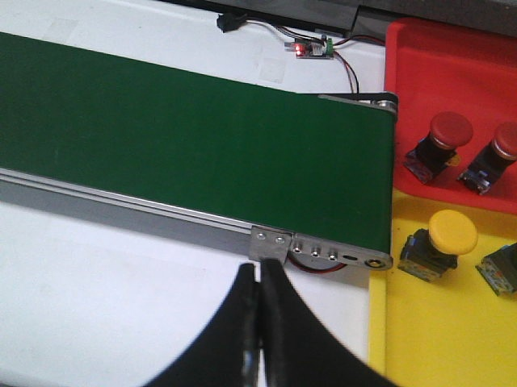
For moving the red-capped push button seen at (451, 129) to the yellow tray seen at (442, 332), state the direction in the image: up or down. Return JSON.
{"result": "down"}
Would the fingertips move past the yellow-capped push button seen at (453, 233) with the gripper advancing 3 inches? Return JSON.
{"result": false}
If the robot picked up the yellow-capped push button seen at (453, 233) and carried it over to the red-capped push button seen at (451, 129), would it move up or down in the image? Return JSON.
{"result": "up"}
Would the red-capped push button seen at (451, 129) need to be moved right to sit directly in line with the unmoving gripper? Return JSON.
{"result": false}
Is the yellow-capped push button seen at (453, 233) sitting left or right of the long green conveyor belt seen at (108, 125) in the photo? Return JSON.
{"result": "right"}
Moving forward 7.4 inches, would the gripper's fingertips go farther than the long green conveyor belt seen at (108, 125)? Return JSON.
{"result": false}
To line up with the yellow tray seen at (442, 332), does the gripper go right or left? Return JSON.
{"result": "right"}
